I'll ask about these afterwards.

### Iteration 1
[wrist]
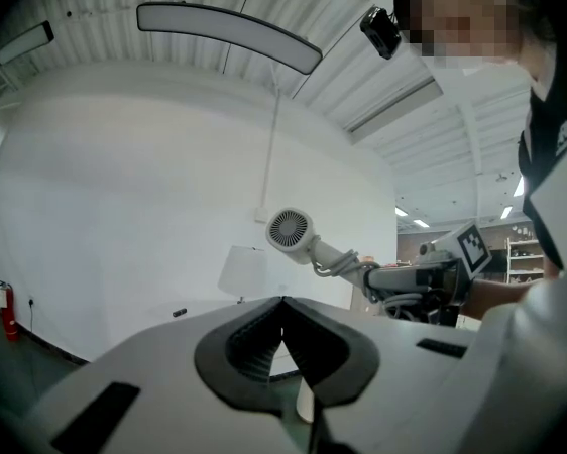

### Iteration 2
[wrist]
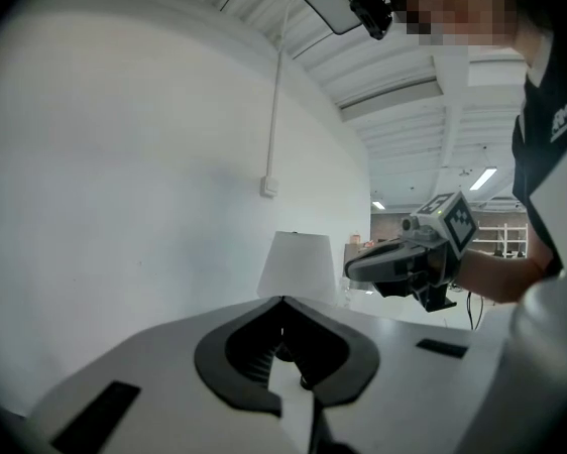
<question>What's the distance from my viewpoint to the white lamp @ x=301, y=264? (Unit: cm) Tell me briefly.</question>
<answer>33 cm or so.</answer>
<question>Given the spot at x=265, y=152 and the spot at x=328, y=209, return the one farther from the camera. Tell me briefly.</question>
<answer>The spot at x=328, y=209 is further away.</answer>
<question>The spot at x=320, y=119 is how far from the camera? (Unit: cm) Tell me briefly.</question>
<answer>Somewhere near 119 cm.</answer>
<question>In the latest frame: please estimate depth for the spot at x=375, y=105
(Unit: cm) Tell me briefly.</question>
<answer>Its depth is about 126 cm.</answer>
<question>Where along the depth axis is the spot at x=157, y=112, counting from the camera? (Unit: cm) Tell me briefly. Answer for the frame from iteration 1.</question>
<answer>I'd say 79 cm.</answer>
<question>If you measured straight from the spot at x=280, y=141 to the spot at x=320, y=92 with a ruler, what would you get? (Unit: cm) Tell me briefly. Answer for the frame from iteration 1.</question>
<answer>I'd say 80 cm.</answer>
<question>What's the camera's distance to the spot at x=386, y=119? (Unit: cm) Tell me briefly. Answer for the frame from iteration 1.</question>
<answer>Roughly 124 cm from the viewpoint.</answer>
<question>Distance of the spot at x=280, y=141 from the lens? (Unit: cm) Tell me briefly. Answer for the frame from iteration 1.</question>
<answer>Its depth is about 121 cm.</answer>
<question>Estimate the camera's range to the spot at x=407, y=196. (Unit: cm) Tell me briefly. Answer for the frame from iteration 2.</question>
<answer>Somewhere near 404 cm.</answer>
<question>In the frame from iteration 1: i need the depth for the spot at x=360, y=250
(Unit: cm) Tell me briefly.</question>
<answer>The spot at x=360, y=250 sits about 146 cm away.</answer>
